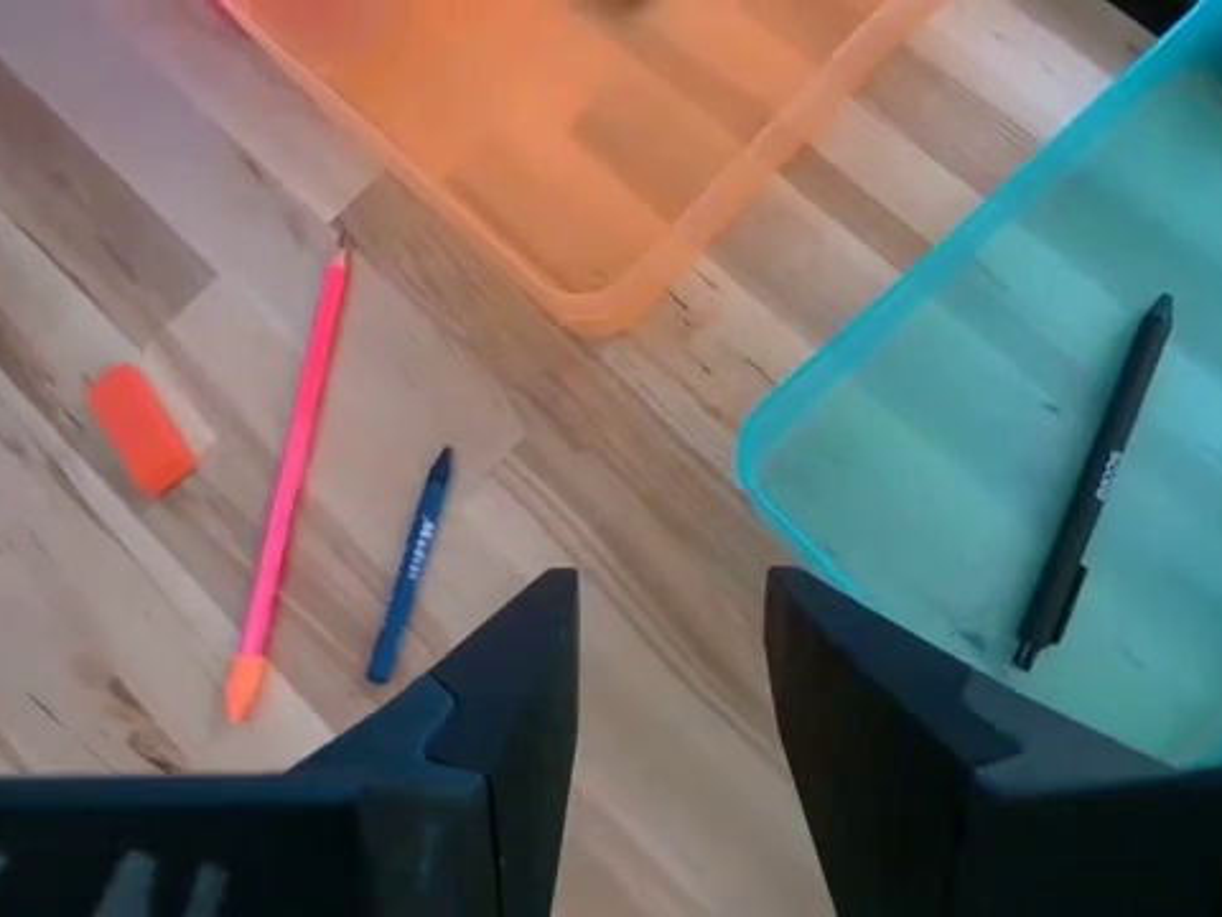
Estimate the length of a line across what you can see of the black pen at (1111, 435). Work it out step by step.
True size ≈ 14.5 cm
Edge pixels: (1028, 669), (1161, 297)
Size in the image = √((1161 − 1028)² + (669 − 297)²) = 395 px
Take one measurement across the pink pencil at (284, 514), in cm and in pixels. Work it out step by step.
True size ≈ 18.3 cm
Edge pixels: (235, 722), (347, 251)
Size in the image = √((347 − 235)² + (722 − 251)²) = 484 px
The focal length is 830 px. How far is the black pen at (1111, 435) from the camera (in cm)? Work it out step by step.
Depth = focal length × true size ÷ size in the image = 830 × 14.5 ÷ 395 = 30.5 cm
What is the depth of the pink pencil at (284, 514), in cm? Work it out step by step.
Depth = focal length × true size ÷ size in the image = 830 × 18.3 ÷ 484 = 31.4 cm
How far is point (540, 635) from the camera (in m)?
0.083
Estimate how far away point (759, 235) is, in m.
0.319
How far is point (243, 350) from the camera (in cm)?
32.4
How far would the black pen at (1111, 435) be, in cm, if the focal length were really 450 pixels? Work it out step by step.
Depth = focal length × true size ÷ size in the image = 450 × 14.5 ÷ 395 = 16.5 cm
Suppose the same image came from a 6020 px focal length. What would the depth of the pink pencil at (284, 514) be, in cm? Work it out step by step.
Depth = focal length × true size ÷ size in the image = 6020 × 18.3 ÷ 484 = 227.6 cm
